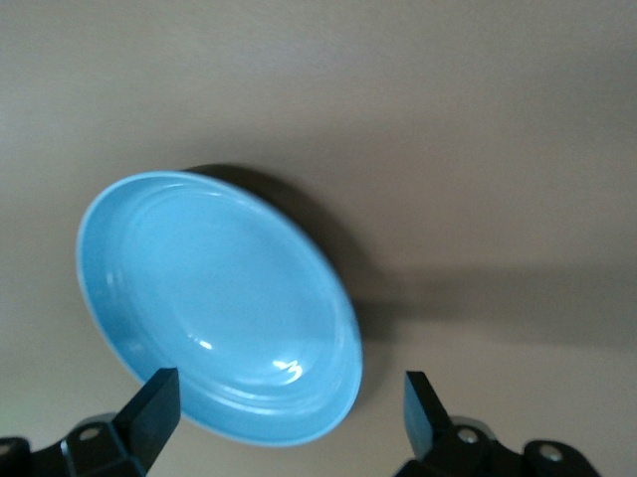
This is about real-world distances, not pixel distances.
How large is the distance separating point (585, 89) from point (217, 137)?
0.169 m

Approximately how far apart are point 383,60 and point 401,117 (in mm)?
26

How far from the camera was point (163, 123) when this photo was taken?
0.216 metres

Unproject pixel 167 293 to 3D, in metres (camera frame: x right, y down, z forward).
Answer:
(-0.104, 0.037, 0.262)

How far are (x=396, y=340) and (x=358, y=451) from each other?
0.366 ft

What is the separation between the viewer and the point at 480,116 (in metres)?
0.162

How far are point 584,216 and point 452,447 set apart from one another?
0.121 metres

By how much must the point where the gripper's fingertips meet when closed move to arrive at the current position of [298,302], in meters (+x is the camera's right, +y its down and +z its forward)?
(-0.003, -0.023, 0.063)

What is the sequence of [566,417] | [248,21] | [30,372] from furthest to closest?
[30,372]
[566,417]
[248,21]

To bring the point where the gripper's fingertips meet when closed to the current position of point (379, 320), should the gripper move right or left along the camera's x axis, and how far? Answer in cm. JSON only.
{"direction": "right", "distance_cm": 4.5}

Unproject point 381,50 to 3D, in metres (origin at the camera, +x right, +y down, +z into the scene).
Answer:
(0.026, -0.081, 0.164)

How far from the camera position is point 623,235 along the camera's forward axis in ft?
0.533

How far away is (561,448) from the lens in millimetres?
95

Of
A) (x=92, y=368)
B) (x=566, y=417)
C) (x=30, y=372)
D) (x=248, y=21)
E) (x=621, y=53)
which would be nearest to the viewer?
(x=621, y=53)

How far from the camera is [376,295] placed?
216 mm

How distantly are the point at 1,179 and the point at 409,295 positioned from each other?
12.05 inches

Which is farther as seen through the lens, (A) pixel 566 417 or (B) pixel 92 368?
(B) pixel 92 368

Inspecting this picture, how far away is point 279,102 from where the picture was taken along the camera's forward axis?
0.618 ft

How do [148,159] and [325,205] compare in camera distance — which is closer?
[325,205]

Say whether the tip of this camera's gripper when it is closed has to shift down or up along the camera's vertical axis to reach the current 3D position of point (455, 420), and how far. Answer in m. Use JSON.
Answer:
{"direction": "down", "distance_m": 0.049}

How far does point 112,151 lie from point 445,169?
0.648 feet

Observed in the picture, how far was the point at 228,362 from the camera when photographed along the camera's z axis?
27.1 centimetres

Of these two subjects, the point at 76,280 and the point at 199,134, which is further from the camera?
the point at 76,280

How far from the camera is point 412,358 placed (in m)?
0.227

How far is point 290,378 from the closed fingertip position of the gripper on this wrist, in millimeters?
98

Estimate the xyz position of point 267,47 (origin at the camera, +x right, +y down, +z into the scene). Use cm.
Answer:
(-2.5, -9.0, 17.9)

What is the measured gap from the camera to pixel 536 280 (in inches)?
7.20
